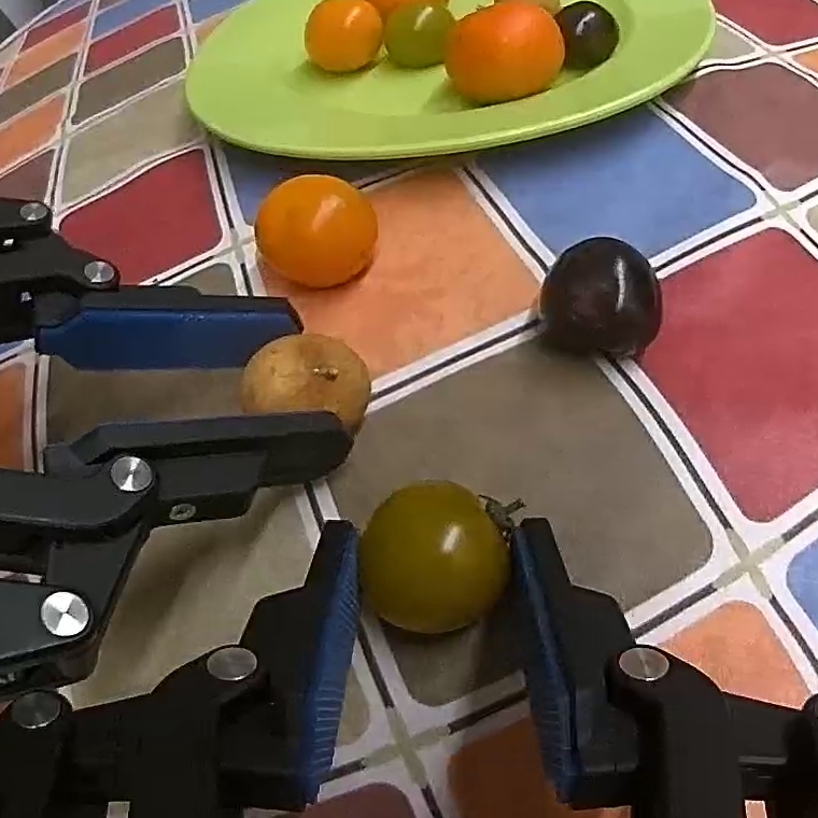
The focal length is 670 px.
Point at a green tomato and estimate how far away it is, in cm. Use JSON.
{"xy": [434, 554], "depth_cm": 11.0}
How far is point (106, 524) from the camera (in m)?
0.09
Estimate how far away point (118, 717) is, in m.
0.07
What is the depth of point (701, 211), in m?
0.18
